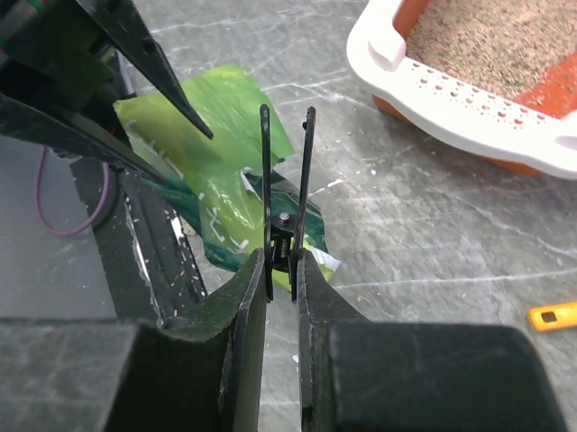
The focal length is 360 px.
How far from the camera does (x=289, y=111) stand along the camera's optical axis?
19.33 inches

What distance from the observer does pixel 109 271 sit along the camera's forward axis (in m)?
0.464

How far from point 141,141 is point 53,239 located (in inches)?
12.44

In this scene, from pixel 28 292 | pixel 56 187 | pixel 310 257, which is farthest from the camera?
pixel 56 187

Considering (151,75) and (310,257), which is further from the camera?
(151,75)

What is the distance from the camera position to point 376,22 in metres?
0.366

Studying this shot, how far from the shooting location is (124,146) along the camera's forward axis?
23.6 cm

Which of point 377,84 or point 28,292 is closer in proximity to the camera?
point 377,84

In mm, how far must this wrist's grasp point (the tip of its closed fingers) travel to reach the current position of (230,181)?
128

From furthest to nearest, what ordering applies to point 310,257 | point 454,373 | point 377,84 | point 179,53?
point 179,53 > point 377,84 > point 310,257 > point 454,373

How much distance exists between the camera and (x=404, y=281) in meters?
0.410

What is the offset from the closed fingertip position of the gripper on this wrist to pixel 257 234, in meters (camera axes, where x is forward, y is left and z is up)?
(0.100, 0.021, 0.004)

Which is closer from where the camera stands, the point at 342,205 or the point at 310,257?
the point at 310,257

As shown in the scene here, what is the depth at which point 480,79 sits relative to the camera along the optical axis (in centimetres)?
44.1

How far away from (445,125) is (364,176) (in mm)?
132

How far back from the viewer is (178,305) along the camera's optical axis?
17.36 inches

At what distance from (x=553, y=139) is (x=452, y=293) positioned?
18.7 cm

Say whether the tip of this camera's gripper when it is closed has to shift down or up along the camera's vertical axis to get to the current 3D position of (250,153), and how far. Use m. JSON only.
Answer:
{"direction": "up", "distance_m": 0.068}

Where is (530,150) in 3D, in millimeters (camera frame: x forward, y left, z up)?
(318, -213, 57)

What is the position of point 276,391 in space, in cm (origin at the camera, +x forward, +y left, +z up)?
(40.0, 2.1, -20.1)

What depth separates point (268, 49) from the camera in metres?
0.523

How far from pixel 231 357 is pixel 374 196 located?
39.4cm

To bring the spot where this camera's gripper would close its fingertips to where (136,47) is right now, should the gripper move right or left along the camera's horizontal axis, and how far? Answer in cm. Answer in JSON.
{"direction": "left", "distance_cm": 8.3}

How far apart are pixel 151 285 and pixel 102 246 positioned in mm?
94

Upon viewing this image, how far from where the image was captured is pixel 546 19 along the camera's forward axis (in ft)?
1.484

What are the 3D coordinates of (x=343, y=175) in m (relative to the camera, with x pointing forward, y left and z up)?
(0.455, -0.062, 0.049)

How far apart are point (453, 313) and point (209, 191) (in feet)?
0.995
